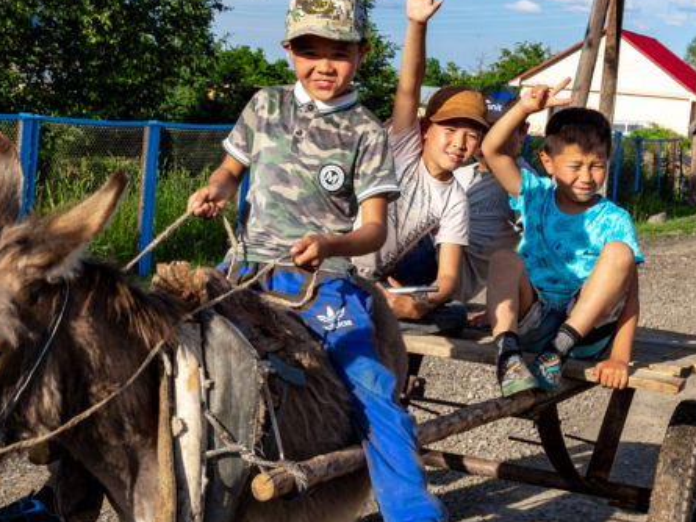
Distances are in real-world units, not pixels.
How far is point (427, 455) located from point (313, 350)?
4.71 feet

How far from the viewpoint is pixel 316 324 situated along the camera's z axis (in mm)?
3473

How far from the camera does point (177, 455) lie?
2.86 metres

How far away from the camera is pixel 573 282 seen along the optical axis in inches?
189

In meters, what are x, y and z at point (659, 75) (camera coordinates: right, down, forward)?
(18.12, -10.81, 62.17)

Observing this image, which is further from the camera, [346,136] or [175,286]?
[346,136]

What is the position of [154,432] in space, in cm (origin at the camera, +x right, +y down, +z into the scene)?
(-48, 43, 290)

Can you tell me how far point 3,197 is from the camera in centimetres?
261

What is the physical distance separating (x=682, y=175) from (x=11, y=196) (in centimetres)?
2522

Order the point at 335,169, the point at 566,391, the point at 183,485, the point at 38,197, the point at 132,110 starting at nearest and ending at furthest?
the point at 183,485 → the point at 335,169 → the point at 566,391 → the point at 38,197 → the point at 132,110

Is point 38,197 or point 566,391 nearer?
point 566,391

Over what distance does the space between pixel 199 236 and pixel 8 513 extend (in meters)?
9.24

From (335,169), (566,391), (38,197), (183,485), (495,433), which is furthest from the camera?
(38,197)

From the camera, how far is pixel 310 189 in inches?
142

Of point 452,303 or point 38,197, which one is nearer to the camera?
point 452,303

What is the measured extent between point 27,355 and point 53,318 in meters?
0.11

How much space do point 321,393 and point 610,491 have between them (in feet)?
5.86

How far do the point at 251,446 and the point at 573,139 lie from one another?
2347 millimetres

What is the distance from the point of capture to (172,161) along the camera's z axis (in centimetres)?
1207

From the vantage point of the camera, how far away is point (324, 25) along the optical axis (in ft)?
11.5

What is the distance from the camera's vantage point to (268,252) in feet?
12.0

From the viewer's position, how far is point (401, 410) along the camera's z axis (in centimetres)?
343

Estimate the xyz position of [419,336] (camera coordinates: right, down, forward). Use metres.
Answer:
(0.31, 0.32, 4.69)
